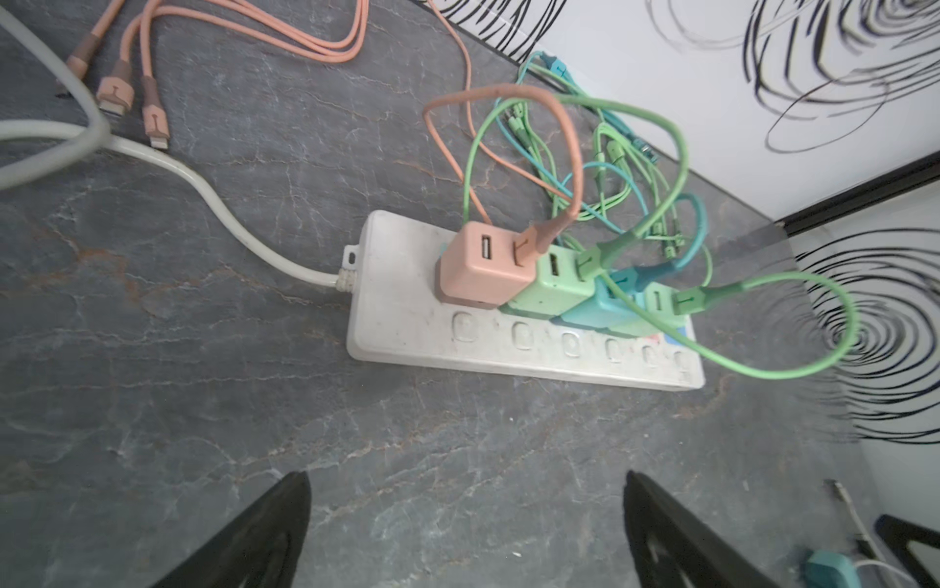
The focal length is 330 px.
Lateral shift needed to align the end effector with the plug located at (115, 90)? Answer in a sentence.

For the fingers to line up with the plug located at (115, 90), the hand should shift 17.2 cm left.

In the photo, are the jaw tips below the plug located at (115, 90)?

Yes.

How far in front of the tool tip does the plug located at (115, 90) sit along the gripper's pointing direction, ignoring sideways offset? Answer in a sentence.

In the gripper's forward direction, the gap from the tips to the plug located at (115, 90) measures 12.9 cm.

